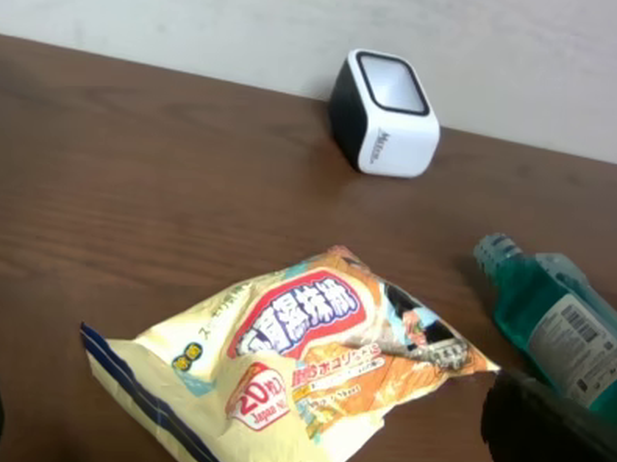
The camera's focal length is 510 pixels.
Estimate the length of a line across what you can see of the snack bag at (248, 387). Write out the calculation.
Real span ≈ 17.4 cm
Opposite edges: (139, 421), (448, 326)
Apparent span = √((448 - 139)² + (421 - 326)²) = 323 px
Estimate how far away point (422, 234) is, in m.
0.46
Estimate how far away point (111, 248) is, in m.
0.34
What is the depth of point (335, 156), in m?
0.53
